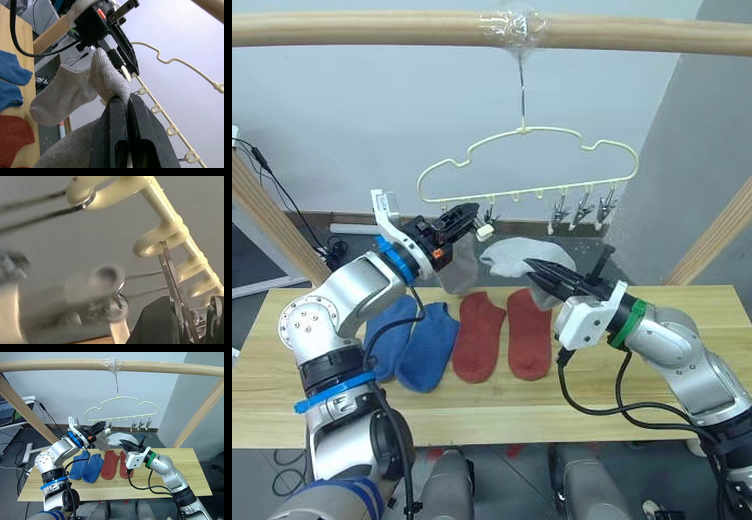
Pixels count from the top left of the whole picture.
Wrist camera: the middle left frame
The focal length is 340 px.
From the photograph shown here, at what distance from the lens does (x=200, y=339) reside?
0.092 m

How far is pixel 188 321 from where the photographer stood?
93 mm

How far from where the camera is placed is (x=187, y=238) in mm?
115

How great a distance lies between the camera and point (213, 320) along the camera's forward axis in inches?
3.34

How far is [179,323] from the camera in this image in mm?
87

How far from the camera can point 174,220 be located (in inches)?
4.29

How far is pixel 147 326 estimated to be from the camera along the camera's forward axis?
3.04 inches

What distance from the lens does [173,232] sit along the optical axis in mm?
112
